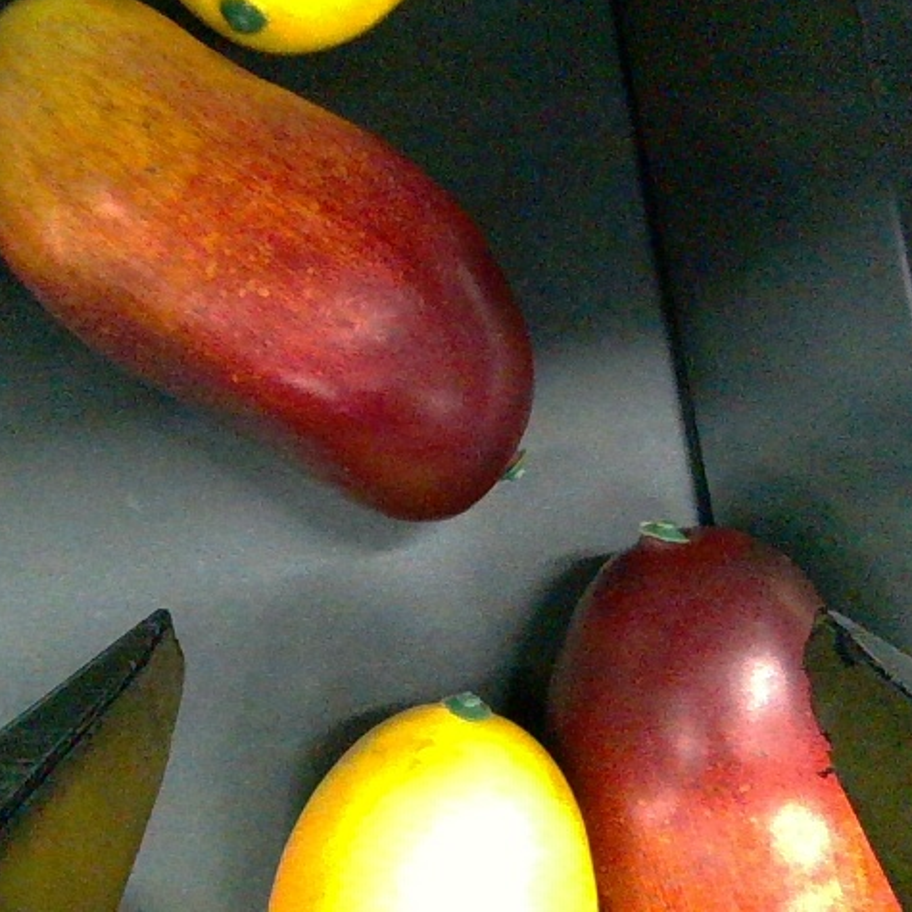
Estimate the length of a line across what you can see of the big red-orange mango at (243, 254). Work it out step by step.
True size ~ 5.4 cm
Edges: (167, 387), (326, 111)
Size in pixels = sqrt((326 - 167)**2 + (387 - 111)**2) = 319 px
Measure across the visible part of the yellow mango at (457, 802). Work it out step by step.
True size ~ 4.7 cm
Edges: (308, 802), (575, 802)
Size in pixels = 575 - 308 = 267 px
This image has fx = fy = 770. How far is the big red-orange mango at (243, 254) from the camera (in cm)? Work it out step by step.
Depth = focal length * true size / size in pixels = 770 * 5.4 / 319 = 13.0 cm
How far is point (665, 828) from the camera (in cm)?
12.8
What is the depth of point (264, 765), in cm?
16.3
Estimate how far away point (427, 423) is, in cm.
12.7
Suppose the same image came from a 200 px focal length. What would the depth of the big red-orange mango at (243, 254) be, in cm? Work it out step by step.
Depth = focal length * true size / size in pixels = 200 * 5.4 / 319 = 3.4 cm
